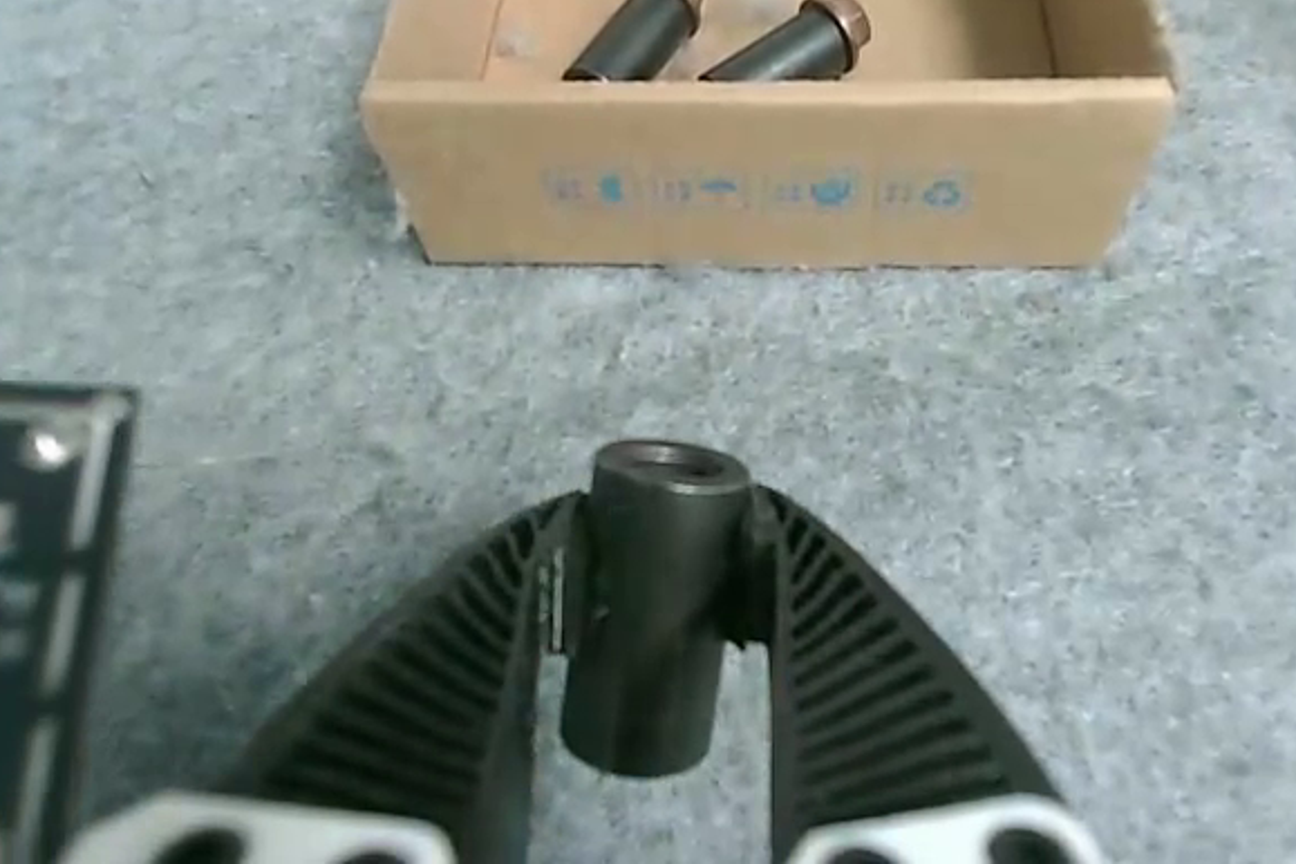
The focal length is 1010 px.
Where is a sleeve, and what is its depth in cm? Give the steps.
Pixel: (650, 630)
Opposite edges: (581, 599), (745, 622)
Size in pixels = √((745 - 581)² + (622 - 599)²) = 166 px
Actual size ≈ 2.0 cm
Depth = focal length × actual size / size in pixels = 1010 × 2.0 / 166 = 12.2 cm
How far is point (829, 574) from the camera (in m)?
0.110
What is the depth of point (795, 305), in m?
0.217
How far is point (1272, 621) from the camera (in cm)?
17.4
